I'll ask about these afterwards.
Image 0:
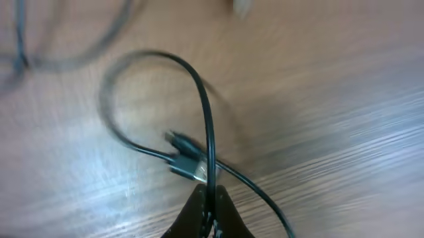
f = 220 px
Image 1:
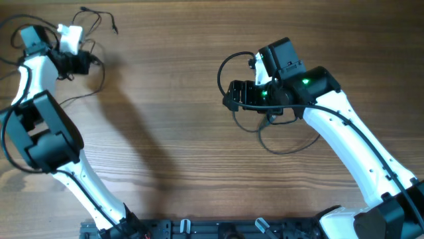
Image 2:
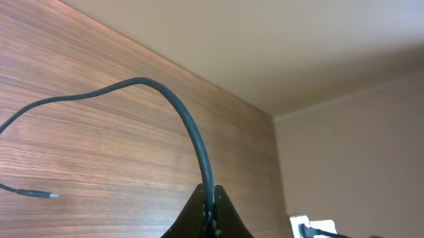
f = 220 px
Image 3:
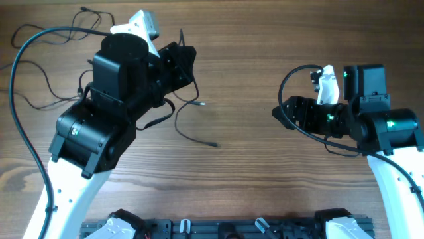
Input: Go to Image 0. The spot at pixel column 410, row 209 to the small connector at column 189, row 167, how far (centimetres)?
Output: 17.2 centimetres
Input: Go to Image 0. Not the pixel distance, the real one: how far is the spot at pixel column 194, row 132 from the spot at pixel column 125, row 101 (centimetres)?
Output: 5.5 centimetres
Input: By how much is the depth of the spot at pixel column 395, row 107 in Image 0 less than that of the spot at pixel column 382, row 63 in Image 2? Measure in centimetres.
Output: 51.3 centimetres
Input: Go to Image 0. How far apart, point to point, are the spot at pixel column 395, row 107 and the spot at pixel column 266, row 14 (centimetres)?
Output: 13.5 centimetres
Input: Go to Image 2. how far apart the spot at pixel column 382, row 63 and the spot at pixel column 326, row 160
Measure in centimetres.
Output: 39.0 centimetres
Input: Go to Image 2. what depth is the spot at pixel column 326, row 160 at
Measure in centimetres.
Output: 84.5 centimetres
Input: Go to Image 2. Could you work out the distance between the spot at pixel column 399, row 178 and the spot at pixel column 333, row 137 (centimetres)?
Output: 23.5 centimetres
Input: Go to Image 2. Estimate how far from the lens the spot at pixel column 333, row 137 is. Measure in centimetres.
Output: 84.6 centimetres
